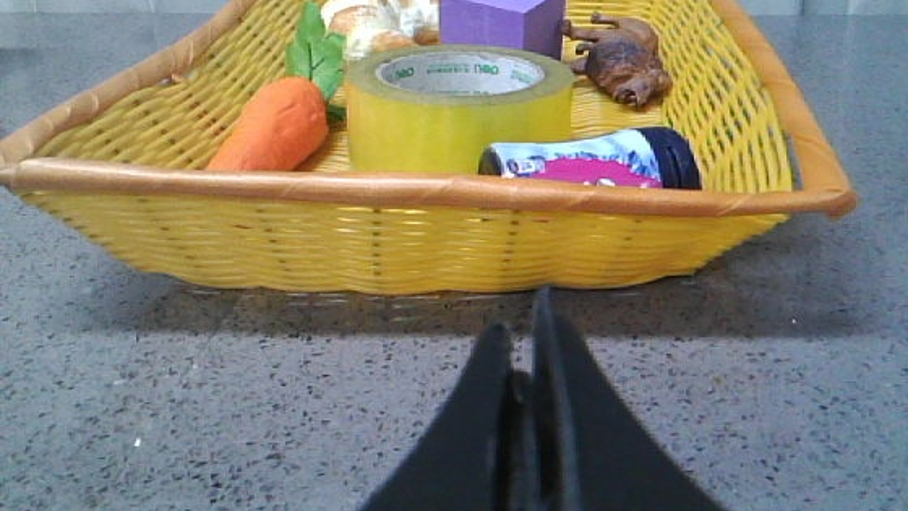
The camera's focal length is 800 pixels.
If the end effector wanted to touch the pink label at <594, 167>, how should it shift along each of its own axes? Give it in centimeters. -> right by 2.5, down by 3.5 and forward by 17.9
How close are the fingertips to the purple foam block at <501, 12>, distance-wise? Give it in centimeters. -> 36.8
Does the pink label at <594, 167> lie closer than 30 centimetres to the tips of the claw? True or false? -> true
